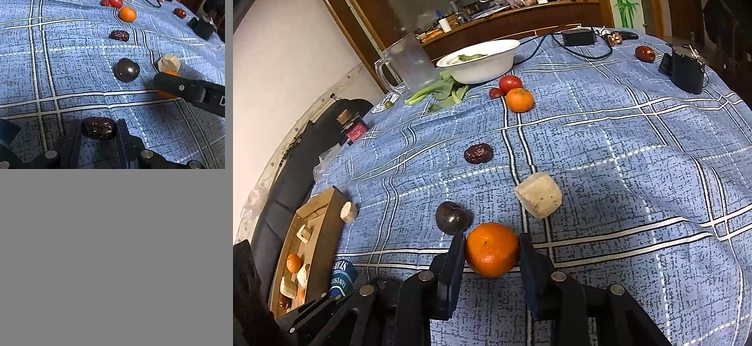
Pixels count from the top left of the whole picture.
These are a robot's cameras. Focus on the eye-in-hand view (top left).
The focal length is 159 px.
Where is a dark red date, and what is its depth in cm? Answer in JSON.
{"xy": [99, 127], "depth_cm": 11.7}
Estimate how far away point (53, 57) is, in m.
0.17
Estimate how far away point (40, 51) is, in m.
0.18
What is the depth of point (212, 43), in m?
0.37
